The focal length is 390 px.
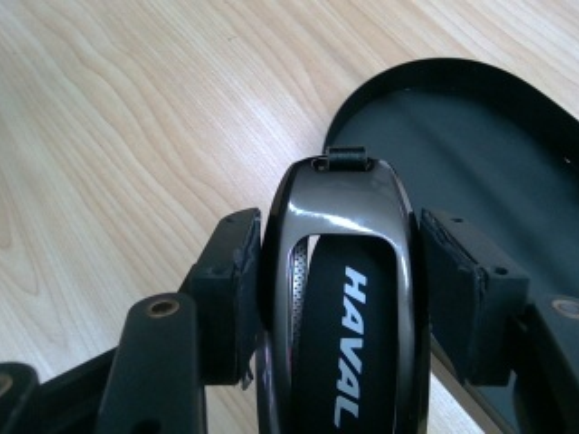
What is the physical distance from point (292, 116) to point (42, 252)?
18.7 cm

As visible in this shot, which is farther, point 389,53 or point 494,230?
point 389,53

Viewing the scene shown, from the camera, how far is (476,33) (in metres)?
0.29

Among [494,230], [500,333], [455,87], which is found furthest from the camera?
[455,87]

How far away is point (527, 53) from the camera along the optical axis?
27.8 cm

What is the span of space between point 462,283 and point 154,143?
0.25 m

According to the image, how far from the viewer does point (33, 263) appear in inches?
10.18

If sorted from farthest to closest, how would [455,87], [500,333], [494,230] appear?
[455,87]
[494,230]
[500,333]

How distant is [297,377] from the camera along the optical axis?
7.9 centimetres

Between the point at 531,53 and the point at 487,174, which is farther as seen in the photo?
the point at 531,53

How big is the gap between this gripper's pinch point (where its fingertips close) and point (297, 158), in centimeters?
16.1

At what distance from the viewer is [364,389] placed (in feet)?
0.26

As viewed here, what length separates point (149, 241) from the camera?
0.842 ft

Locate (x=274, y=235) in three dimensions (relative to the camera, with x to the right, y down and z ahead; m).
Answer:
(-0.003, 0.004, 0.082)

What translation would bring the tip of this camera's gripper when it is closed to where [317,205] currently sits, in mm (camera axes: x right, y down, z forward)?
(-8, -9, -31)

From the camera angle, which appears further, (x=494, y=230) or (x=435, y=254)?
(x=494, y=230)

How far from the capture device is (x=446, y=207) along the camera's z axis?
24.7cm

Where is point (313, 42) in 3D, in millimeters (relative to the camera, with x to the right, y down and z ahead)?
(19, -131, 293)

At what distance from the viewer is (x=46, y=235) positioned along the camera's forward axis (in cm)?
26.4

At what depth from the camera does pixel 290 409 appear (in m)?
0.08

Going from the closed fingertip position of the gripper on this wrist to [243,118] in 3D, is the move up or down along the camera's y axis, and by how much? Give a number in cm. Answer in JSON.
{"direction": "up", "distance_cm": 7.6}

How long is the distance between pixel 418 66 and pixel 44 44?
0.28 m

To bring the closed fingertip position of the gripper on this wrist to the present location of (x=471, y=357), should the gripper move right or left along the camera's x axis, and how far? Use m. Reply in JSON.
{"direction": "right", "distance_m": 0.019}

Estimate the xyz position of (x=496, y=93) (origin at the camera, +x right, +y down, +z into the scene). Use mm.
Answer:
(137, -82, 253)

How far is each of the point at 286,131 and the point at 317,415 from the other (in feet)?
0.72

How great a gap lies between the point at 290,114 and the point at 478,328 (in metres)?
0.23

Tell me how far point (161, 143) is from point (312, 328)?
23.0cm
